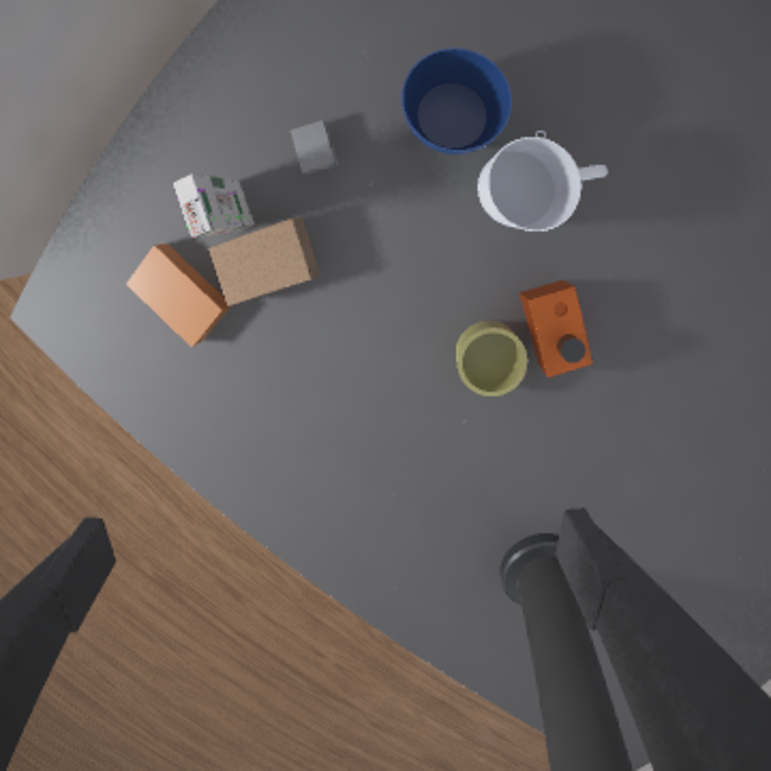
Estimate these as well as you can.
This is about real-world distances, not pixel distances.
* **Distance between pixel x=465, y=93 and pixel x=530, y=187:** 10.0 cm
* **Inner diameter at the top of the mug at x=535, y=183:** 6.8 cm
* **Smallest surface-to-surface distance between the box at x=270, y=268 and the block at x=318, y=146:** 4.0 cm
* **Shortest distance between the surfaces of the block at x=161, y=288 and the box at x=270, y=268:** 1.1 cm
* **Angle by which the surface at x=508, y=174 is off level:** 0°
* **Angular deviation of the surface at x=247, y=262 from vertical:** 90°
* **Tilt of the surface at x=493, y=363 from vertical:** 90°
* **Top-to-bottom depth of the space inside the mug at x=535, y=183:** 8.0 cm
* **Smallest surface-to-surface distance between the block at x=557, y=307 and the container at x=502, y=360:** 1.2 cm
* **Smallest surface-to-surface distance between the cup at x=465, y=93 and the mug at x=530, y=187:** 0.9 cm
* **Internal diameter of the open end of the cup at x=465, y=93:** 8.0 cm
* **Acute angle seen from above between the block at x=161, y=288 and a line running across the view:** 44°
